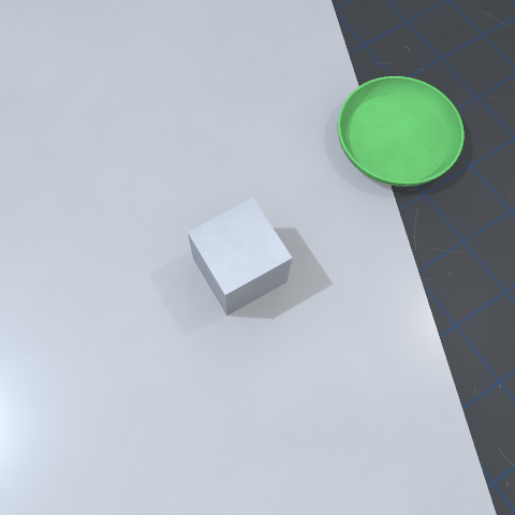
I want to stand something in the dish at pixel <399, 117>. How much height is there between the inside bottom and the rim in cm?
Around 0.9 cm.
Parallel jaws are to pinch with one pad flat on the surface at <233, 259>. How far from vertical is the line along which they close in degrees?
Around 0°.
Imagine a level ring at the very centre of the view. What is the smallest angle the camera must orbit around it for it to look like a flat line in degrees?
Around 69°.
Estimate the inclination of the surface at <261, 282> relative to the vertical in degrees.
Around 0°.
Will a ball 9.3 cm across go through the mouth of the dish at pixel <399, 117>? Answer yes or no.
No.
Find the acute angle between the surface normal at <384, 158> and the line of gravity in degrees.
Around 0°.
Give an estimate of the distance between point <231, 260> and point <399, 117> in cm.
Around 13.7 cm.
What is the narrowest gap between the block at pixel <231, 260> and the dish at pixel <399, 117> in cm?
Around 6.2 cm.
